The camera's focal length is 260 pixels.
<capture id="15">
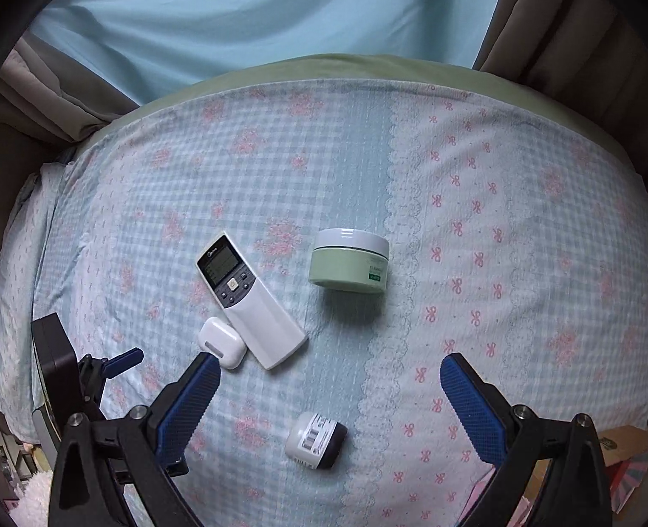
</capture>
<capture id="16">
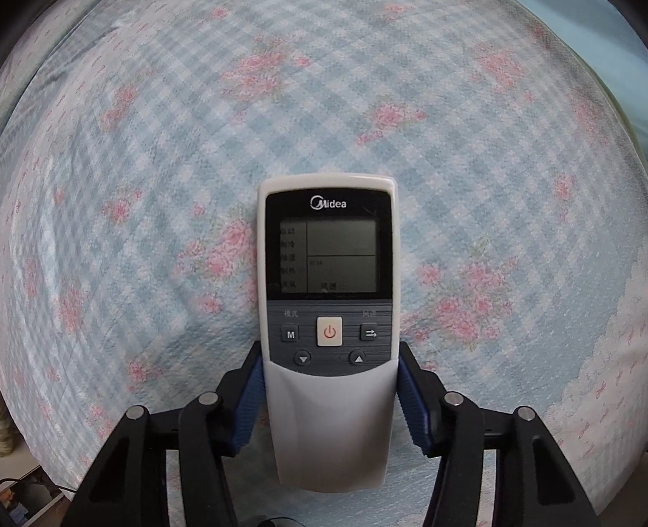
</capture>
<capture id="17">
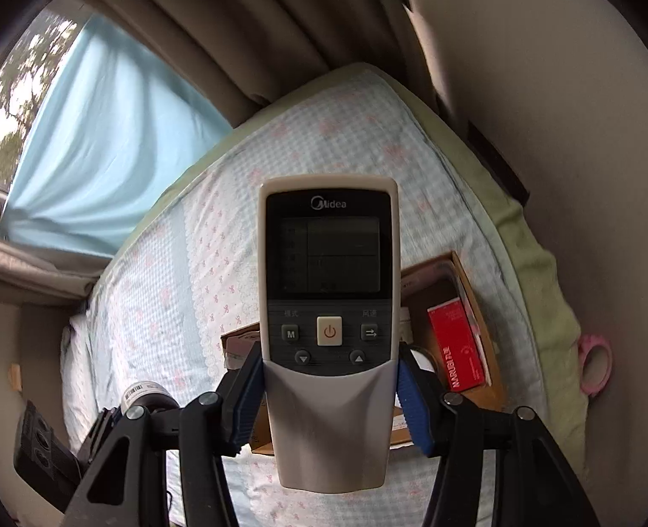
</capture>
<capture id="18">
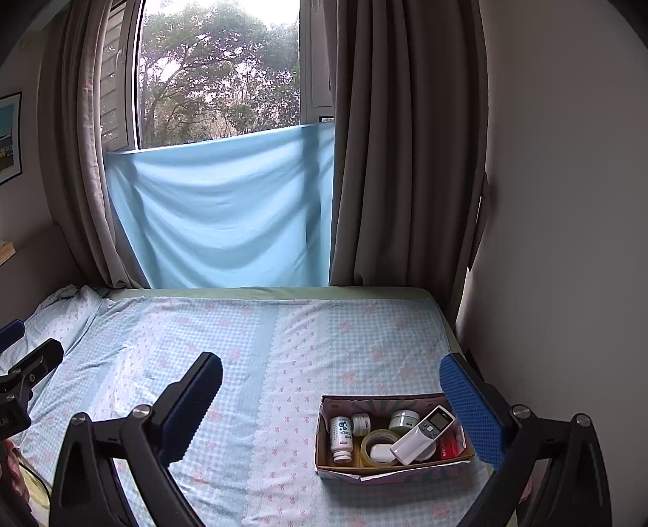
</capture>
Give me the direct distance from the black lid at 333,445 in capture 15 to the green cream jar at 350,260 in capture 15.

6.4 inches

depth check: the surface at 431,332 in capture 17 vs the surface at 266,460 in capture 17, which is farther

the surface at 266,460 in capture 17

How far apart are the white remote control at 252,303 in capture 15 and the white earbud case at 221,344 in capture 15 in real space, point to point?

2.3 inches

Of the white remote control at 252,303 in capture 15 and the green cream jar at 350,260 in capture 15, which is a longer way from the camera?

the white remote control

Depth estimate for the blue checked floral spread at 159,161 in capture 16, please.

4.7 inches

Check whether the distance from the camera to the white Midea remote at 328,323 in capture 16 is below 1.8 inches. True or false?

false

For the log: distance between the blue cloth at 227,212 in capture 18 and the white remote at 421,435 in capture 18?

44.4 inches

